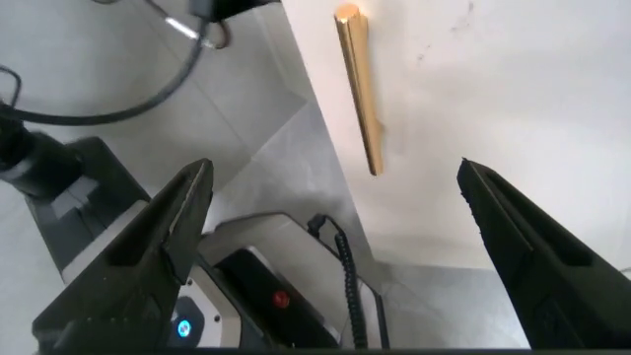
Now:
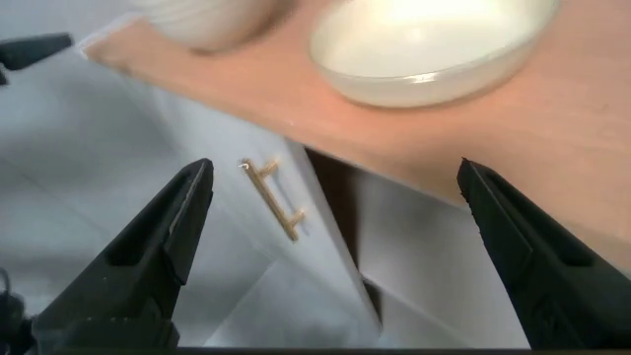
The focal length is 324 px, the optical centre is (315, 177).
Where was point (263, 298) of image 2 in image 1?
[292, 137]
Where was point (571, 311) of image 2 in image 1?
on the gripper
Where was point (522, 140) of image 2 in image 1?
out of view
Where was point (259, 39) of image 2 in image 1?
out of view
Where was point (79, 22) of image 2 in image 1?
out of view
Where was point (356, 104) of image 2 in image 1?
out of view
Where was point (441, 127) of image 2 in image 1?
out of view
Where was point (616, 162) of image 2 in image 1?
out of view
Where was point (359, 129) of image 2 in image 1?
out of view
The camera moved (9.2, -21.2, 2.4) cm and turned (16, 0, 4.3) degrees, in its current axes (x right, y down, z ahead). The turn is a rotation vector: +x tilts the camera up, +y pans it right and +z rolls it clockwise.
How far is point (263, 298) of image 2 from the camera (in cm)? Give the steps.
In image 1: (292, 137)
Lens distortion: small
With the camera's turn undone = (292, 137) rotated by (-16, 0, -4.3) degrees = (292, 230)
Parallax in y = 230 - 298 = -68 px
Pixels from centre = 230 - 177 = 53 px
Depth = (focal length * move down - pixels from centre * move ahead) / parallax = (324 * (-21.2) - 53 * 2.4) / (-68) = (-6868.8 - 127.2) / (-68) = -6996 / (-68) = 102.9 cm
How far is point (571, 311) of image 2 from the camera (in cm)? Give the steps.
In image 1: it moves with the camera, so can't triangulate
Depth by eye ≈ 6.9 cm
